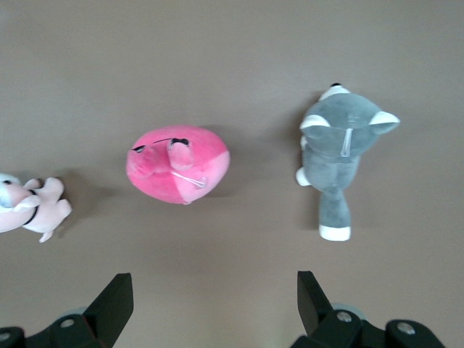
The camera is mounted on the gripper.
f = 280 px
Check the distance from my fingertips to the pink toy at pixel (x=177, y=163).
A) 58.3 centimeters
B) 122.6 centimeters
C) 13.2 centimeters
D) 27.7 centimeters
D
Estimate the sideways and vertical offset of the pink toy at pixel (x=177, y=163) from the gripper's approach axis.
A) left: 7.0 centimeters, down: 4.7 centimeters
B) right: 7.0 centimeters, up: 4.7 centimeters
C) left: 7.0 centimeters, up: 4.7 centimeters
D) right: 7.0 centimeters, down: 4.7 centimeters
C
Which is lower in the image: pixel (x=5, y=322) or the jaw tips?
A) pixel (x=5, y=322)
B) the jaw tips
A
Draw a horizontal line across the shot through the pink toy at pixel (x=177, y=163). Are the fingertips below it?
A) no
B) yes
B
